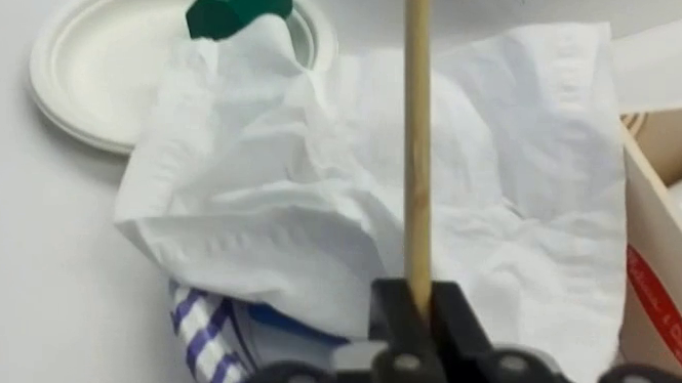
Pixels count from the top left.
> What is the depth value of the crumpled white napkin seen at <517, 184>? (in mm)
~254 mm
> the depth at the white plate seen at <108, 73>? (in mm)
~372 mm
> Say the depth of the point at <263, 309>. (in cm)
~26.5 cm
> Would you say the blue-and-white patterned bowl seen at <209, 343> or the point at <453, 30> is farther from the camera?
the point at <453, 30>
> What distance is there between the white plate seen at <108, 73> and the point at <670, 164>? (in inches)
~10.1 in
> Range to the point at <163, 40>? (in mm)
~393 mm
